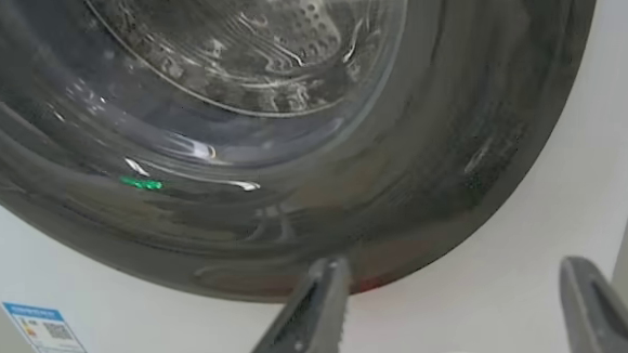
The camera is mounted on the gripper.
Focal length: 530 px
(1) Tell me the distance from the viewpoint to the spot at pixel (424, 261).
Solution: 378 mm.
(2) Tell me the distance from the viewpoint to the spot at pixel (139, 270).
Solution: 477 mm.
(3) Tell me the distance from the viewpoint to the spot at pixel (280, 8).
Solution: 410 mm.
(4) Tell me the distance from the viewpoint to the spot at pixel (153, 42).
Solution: 455 mm.
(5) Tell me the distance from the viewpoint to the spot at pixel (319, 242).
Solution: 411 mm.
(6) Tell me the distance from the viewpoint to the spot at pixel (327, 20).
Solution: 397 mm.
